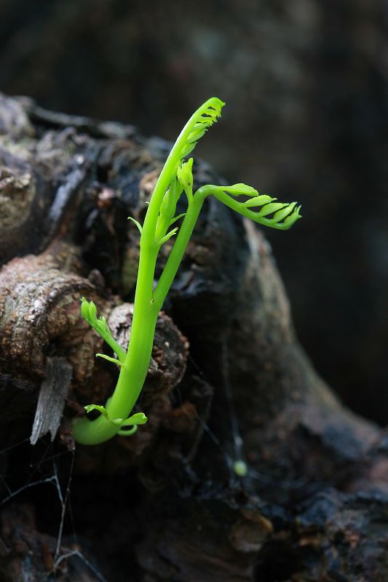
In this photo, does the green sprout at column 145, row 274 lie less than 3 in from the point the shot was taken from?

nope

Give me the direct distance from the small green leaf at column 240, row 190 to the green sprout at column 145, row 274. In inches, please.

roughly 1.0 in

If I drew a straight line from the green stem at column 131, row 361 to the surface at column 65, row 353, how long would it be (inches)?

roughly 0.9 in

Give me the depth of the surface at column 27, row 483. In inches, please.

roughly 8.7 in

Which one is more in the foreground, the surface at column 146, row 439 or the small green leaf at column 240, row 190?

the small green leaf at column 240, row 190

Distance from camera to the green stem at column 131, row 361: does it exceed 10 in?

nope

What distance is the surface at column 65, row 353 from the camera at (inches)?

roughly 8.1 in

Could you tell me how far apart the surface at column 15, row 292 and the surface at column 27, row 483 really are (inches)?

roughly 2.0 in

